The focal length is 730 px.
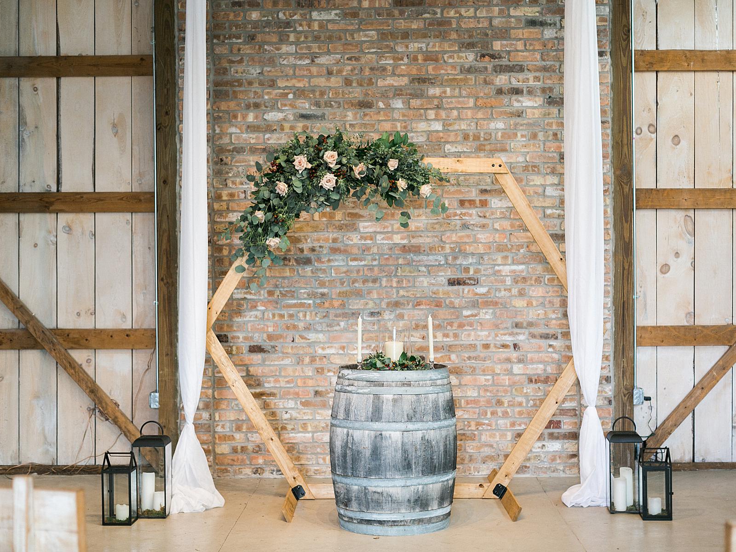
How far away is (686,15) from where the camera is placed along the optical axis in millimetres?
4675

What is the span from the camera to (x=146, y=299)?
468 centimetres

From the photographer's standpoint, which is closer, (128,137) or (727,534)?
(727,534)

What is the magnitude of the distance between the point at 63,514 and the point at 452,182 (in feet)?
11.4

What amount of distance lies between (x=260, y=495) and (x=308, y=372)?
2.56 feet

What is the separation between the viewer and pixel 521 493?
4131mm

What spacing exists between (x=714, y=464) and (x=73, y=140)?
4576 mm

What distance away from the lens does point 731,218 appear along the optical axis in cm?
469

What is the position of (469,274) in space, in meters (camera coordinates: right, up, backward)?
(0.62, 0.01, -4.50)

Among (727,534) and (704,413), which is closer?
(727,534)

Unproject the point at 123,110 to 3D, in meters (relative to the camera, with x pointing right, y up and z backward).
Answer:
(-1.56, 1.06, -4.70)

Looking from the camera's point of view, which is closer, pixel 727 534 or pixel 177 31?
pixel 727 534

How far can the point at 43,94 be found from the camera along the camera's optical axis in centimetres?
472

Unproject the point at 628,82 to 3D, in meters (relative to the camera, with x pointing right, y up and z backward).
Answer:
(1.56, 1.16, -4.41)

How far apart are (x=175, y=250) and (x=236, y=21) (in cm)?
146

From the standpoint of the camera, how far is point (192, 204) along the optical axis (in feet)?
12.8

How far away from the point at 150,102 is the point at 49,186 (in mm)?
842

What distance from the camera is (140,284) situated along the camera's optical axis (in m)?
4.69

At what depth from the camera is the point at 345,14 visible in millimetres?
4508

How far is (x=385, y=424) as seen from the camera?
336cm

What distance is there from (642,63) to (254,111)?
2.47m
